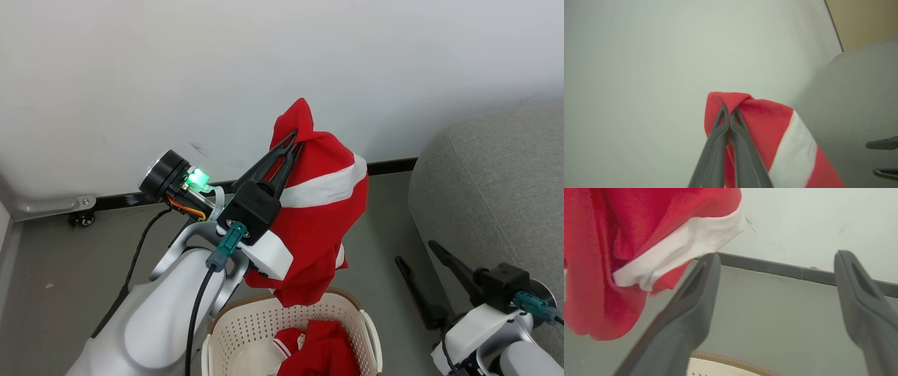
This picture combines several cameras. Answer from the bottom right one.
Any idea how far the spot at pixel column 809, row 327 is from the spot at pixel column 867, row 222? In inches, please.
12.2 inches
The spot at pixel column 724, row 291: how much farther than the spot at pixel column 809, row 327? In inches, please.
6.1 inches
how much farther is the spot at pixel column 739, row 313 compared to the spot at pixel column 867, row 222
In inches, please.
6.7 inches
So how far away from us is the spot at pixel column 784, row 230 in this picture? In inches, please.
31.1 inches
